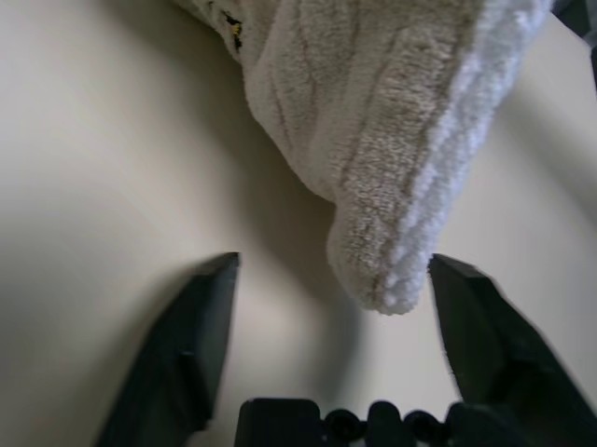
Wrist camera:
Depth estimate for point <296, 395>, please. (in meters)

0.126 meters

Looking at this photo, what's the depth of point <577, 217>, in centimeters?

29.2 centimeters

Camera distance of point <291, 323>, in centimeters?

13.4 centimeters

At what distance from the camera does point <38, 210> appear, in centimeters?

11.2 centimeters

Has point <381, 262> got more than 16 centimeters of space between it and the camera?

no

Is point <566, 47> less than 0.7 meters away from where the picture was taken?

yes

